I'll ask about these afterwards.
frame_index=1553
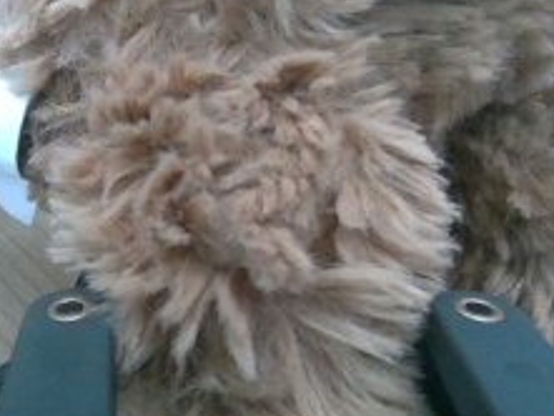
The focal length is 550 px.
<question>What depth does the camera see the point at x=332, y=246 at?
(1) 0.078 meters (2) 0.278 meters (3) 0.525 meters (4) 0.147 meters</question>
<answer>1</answer>
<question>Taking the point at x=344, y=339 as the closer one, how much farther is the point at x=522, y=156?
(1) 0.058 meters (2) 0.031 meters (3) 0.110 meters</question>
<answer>2</answer>
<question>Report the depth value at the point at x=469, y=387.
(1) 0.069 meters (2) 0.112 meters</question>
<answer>1</answer>
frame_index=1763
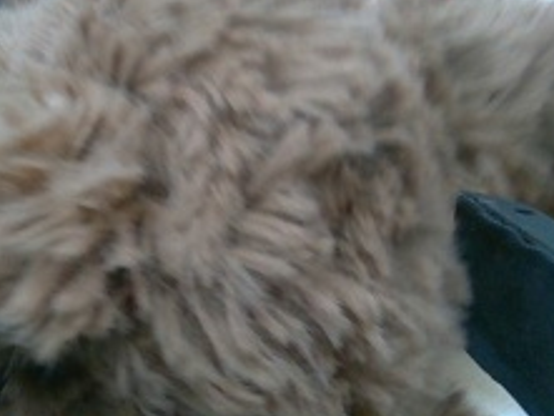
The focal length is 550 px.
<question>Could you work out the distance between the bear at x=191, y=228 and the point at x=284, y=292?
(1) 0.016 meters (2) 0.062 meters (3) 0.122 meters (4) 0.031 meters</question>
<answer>1</answer>
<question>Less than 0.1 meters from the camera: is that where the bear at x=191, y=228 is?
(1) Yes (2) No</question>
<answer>1</answer>
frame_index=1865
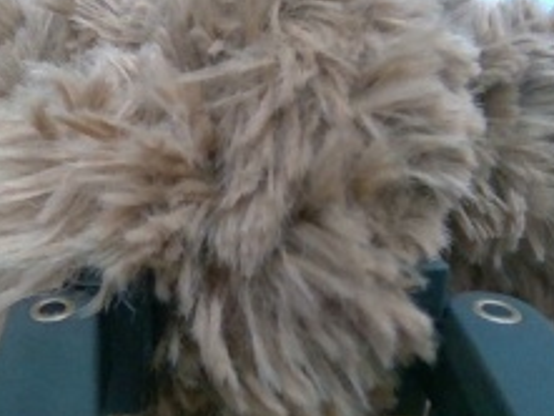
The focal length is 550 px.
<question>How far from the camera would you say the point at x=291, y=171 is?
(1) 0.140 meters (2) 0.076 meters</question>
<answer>2</answer>
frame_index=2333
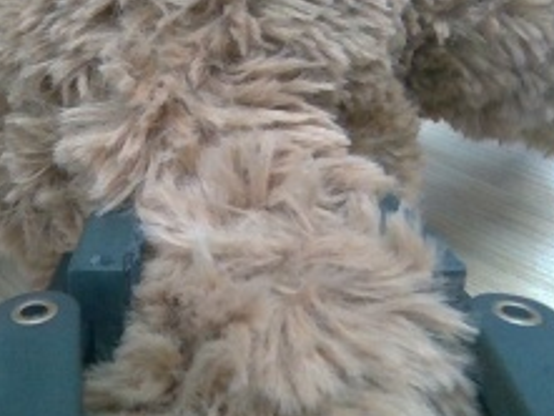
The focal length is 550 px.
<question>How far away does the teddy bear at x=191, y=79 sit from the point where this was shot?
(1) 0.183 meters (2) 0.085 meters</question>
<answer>2</answer>
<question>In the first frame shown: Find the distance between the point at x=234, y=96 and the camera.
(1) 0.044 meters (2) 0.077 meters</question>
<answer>2</answer>
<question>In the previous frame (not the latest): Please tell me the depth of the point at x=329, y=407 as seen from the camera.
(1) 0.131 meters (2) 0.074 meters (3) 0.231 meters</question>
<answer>2</answer>
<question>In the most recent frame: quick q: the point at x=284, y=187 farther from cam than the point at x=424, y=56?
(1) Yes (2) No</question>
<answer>2</answer>
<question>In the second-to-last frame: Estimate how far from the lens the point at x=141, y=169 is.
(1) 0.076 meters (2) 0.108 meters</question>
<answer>1</answer>
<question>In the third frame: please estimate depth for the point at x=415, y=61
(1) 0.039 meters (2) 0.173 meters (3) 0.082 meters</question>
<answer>3</answer>
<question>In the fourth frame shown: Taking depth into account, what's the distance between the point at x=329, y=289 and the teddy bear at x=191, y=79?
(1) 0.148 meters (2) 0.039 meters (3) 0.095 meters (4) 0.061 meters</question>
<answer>2</answer>
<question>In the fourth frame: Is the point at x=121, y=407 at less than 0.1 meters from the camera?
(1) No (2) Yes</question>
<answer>2</answer>
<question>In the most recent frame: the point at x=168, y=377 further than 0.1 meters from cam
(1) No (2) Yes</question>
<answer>1</answer>
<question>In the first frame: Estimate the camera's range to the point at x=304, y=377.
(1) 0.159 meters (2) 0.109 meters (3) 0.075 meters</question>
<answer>3</answer>
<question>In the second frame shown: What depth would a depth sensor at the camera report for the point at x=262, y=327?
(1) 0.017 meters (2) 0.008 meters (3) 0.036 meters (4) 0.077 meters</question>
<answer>4</answer>
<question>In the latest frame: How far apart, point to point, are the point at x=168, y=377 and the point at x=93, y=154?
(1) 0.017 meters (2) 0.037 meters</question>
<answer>2</answer>
